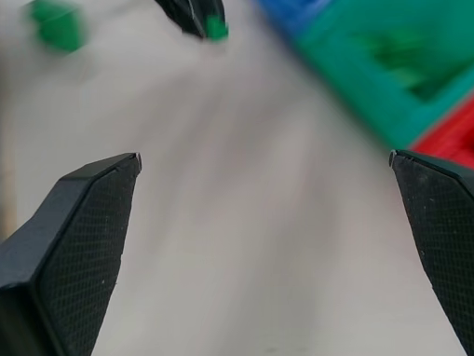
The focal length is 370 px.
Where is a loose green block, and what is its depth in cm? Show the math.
Pixel: (57, 23)
Edge pixels: (35, 31), (79, 16)
Apparent size = √((79 − 35)² + (31 − 16)²) = 46 px
Actual size ≈ 3.2 cm
Depth = focal length × actual size / apparent size = 370 × 3.2 / 46 = 25.7 cm
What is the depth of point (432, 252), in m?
0.082
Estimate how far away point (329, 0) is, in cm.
26.3
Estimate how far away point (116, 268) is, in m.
0.084
